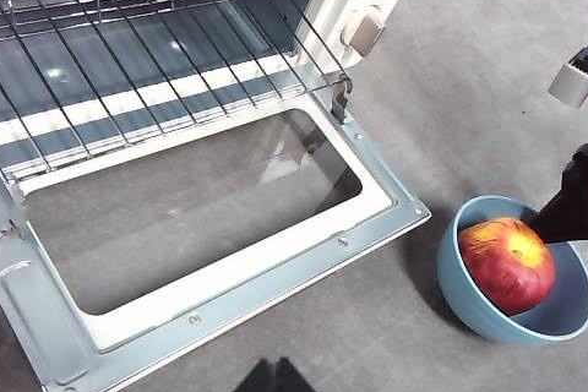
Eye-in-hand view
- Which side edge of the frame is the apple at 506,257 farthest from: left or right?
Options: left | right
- left
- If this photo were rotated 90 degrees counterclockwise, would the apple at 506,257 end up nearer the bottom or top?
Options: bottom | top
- top
